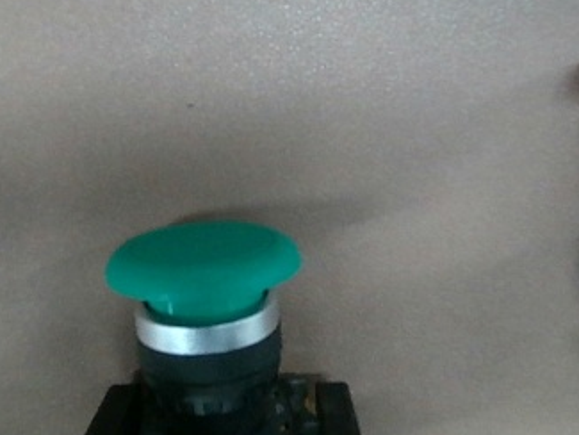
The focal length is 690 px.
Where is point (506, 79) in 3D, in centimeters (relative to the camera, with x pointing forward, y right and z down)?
(15.0, 4.7, -3.0)

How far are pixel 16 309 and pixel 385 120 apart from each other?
0.295ft

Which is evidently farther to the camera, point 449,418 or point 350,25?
point 449,418

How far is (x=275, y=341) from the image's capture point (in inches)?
5.26

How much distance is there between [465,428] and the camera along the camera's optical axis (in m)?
0.166

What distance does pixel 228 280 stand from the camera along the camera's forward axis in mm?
125

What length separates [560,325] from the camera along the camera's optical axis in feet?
0.534

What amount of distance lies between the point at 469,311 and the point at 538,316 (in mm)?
17

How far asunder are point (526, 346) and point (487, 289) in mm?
17

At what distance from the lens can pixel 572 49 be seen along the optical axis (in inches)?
5.90

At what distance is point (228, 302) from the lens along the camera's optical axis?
0.413ft

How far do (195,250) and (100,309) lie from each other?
3.3cm

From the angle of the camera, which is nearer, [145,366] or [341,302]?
[145,366]

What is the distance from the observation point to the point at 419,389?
162mm

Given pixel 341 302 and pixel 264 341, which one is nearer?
pixel 264 341

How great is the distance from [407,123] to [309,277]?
0.040m

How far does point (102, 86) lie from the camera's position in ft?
0.465

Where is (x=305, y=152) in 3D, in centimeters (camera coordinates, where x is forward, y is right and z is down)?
(14.9, 0.3, -1.4)

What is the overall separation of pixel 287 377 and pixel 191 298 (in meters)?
0.043

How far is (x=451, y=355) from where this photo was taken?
0.162 metres

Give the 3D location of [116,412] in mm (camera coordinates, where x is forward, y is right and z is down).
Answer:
(146, -36, 40)
